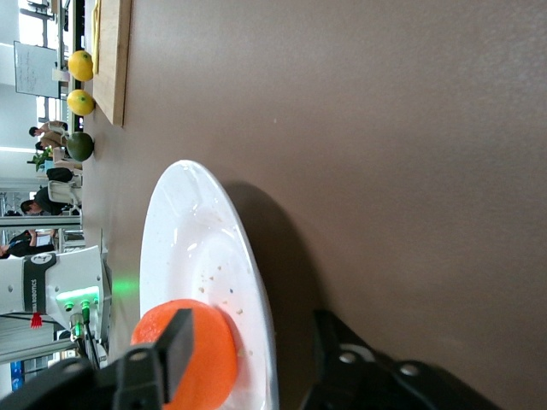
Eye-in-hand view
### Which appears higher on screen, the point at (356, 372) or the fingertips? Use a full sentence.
In the camera image, the fingertips appear higher than the point at (356, 372).

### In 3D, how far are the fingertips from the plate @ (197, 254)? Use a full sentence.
The straight-line distance between the gripper tips and the plate is 10.8cm.

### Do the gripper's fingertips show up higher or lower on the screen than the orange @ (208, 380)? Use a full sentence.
In the shot, the gripper's fingertips appear higher than the orange @ (208, 380).

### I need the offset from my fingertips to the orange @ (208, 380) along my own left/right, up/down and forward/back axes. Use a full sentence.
I can touch the orange @ (208, 380) with my fingertips by moving 2.7cm to the left, 4.1cm down and 1.7cm forward.

